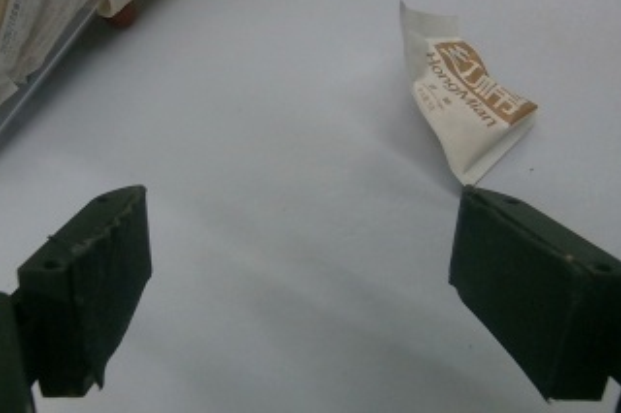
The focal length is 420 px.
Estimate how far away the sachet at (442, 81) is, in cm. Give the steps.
Actual span ≈ 5.3 cm
Edge pixels: (404, 39), (505, 151)
Span in the image = √((505 − 404)² + (151 − 39)²) = 151 px
Depth = focal length × actual span ÷ span in the image = 420 × 5.3 ÷ 151 = 14.7 cm
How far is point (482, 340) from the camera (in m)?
0.118
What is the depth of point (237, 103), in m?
0.176
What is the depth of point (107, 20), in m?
0.211
